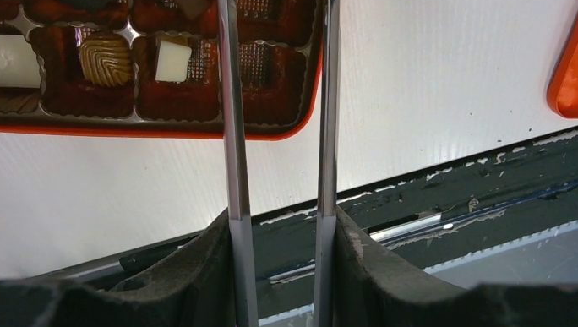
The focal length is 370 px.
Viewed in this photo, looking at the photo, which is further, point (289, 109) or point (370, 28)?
point (370, 28)

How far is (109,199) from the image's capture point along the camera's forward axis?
0.262 m

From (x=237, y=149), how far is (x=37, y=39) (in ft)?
0.410

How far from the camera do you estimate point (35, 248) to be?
26.9 cm

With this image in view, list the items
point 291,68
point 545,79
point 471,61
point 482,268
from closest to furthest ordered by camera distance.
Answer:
point 291,68 → point 471,61 → point 545,79 → point 482,268

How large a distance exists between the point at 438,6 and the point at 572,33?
115 millimetres

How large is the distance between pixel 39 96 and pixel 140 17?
0.212 ft

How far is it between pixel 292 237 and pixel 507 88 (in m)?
0.208

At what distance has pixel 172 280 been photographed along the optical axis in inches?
2.88

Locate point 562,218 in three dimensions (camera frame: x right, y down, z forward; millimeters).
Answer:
(279, 56, 369)

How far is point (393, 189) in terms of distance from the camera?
31.0 cm

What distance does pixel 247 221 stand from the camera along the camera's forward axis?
0.117 metres

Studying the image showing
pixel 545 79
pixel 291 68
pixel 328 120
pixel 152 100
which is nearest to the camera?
pixel 328 120

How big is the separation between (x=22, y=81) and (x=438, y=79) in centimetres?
26.0

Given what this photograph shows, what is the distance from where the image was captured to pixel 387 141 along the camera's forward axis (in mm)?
284

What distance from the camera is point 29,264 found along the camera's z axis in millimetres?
276

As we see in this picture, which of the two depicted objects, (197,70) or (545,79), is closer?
(197,70)

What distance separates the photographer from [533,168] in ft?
1.083

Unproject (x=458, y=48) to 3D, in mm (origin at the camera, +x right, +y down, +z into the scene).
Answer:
(119, -81, 256)

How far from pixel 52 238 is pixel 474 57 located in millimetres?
336

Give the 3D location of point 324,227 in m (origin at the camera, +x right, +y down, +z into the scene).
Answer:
(0.011, 0.020, 0.112)

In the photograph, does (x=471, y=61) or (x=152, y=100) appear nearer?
(x=152, y=100)

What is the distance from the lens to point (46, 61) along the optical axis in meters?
0.173
